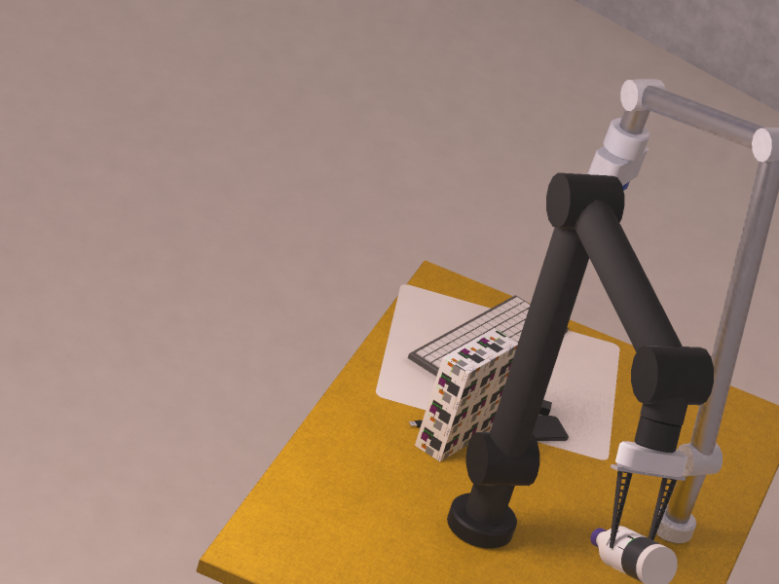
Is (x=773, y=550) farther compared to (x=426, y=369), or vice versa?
(x=773, y=550)

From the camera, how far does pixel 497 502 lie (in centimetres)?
495.0

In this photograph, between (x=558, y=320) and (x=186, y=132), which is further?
(x=186, y=132)

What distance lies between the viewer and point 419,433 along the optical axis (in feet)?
16.94

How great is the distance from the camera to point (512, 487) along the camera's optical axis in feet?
16.24

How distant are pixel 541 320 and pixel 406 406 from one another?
0.58 m

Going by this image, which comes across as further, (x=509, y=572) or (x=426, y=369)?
(x=426, y=369)

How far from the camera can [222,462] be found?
6.50 m

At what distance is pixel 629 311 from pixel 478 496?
1.897 feet

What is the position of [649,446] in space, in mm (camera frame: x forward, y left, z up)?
(4459, -397, -235)

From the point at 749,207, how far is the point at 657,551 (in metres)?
0.73

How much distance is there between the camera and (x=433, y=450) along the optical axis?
5.16 m

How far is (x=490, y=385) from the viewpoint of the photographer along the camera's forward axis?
5.17m

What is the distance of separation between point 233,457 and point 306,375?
421 mm

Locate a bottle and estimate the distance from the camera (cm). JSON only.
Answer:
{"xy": [636, 556], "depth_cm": 443.4}

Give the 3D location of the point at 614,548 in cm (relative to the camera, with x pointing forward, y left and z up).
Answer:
(448.3, -34.6, -39.4)

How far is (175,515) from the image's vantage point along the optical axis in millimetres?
6291

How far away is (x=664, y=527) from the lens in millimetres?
5115
